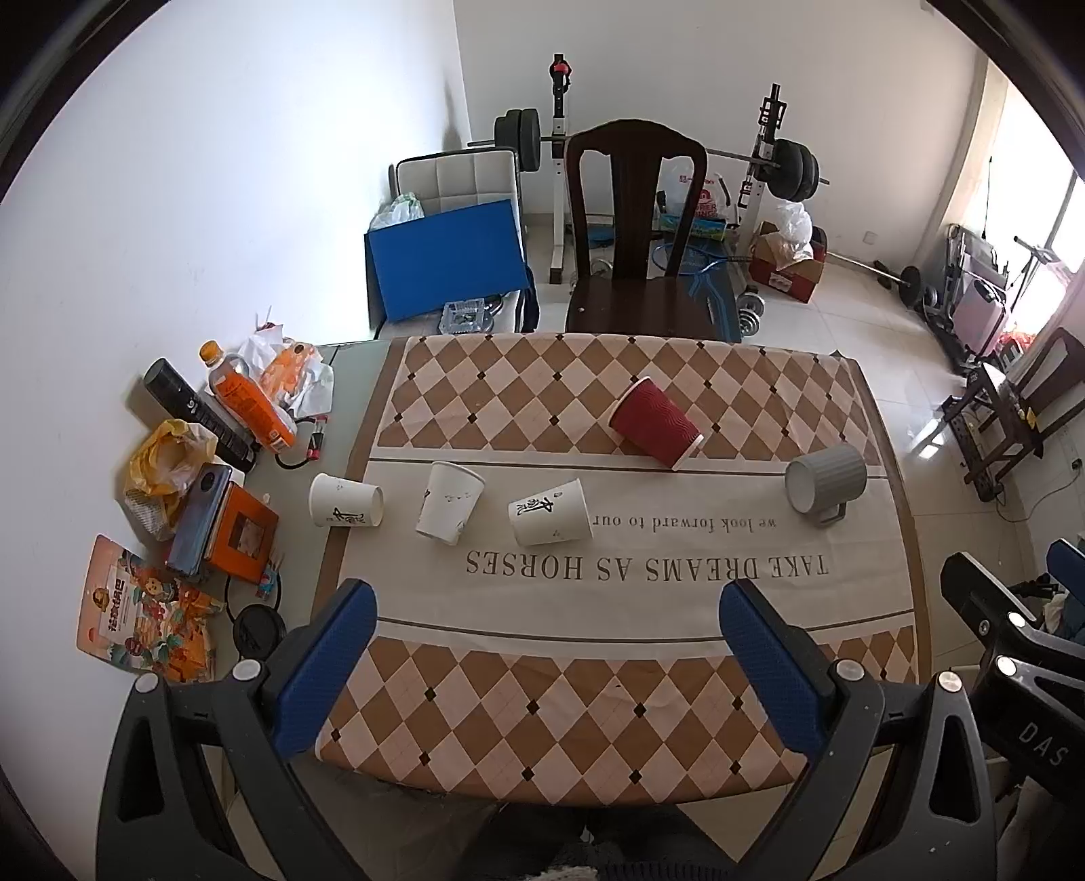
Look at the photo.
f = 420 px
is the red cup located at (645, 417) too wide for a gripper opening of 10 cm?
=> no
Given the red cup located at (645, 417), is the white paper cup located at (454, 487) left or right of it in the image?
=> left
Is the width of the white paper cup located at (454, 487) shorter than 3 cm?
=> no
